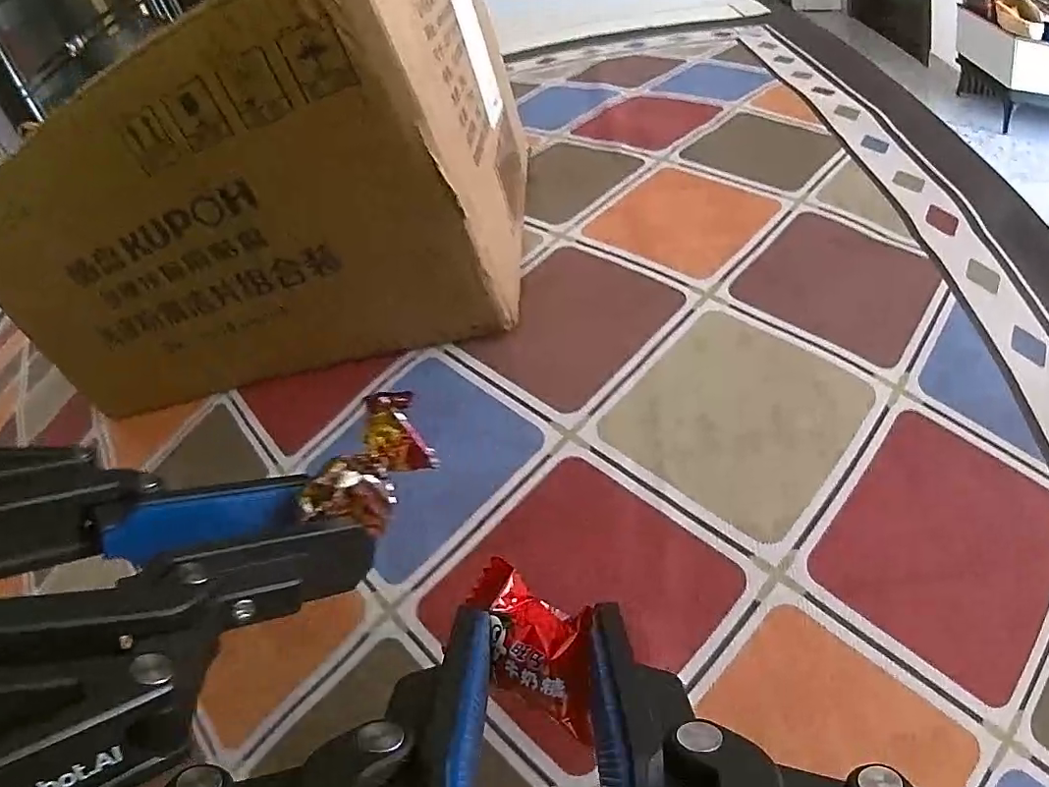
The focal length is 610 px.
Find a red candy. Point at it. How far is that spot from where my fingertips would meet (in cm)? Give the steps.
Where the fingertips would meet: at (541, 626), depth ≈ 12.9 cm
Red candy: at (540, 666), depth ≈ 11.0 cm
Forward = object depth − fingertip depth = 11.0 − 12.9 = -1.9 cm
Right of the fingertips ≈ 0.0 cm
Down from the fingertips ≈ 0.3 cm
Straight-line distance = √(forward² + right² + down²) = √((-1.9)² + 0.0² + 0.3²) = 1.9 cm
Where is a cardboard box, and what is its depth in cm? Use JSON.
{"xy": [295, 183], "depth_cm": 16.0}
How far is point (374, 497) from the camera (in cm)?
14.2
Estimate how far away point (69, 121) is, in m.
0.13
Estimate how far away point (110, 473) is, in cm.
12.2
